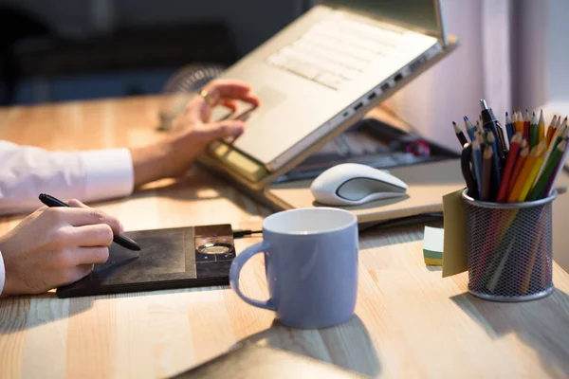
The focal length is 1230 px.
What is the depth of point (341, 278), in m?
1.07
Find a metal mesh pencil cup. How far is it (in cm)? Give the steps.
Pixel: (509, 249)
Endpoints: (505, 203), (513, 301)
Apparent size = sqrt((513 - 505)^2 + (301 - 203)^2) = 98 px
Actual size ≈ 8.9 cm
Distance = focal length * actual size / apparent size = 1230 * 8.9 / 98 = 111.7 cm
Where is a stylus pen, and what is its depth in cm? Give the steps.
Pixel: (116, 238)
Endpoints: (40, 194), (139, 249)
Apparent size = sqrt((139 - 40)^2 + (249 - 194)^2) = 113 px
Actual size ≈ 11.6 cm
Distance = focal length * actual size / apparent size = 1230 * 11.6 / 113 = 126.3 cm
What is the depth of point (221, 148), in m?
1.54
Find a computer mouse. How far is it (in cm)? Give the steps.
Pixel: (355, 185)
Endpoints: (310, 187), (406, 184)
Apparent size = sqrt((406 - 310)^2 + (187 - 184)^2) = 96 px
Actual size ≈ 10.2 cm
Distance = focal length * actual size / apparent size = 1230 * 10.2 / 96 = 130.7 cm
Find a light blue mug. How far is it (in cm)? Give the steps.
Pixel: (306, 266)
Endpoints: (301, 327), (314, 207)
Apparent size = sqrt((314 - 301)^2 + (327 - 207)^2) = 121 px
Actual size ≈ 10.5 cm
Distance = focal length * actual size / apparent size = 1230 * 10.5 / 121 = 106.7 cm
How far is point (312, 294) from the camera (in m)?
1.07
